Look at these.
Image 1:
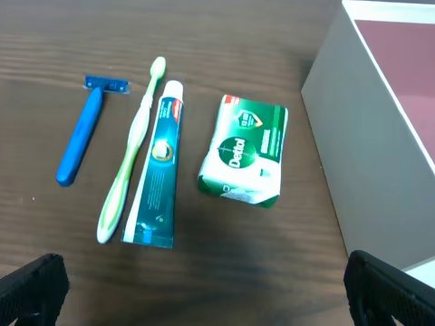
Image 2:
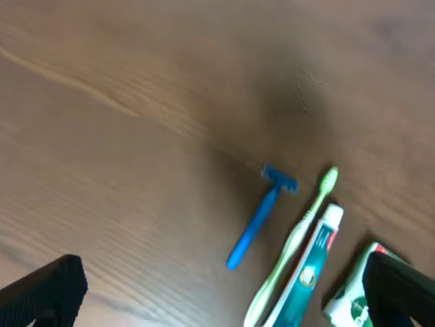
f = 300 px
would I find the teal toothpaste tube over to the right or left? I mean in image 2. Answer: Right.
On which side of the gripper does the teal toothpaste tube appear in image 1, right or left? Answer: Left.
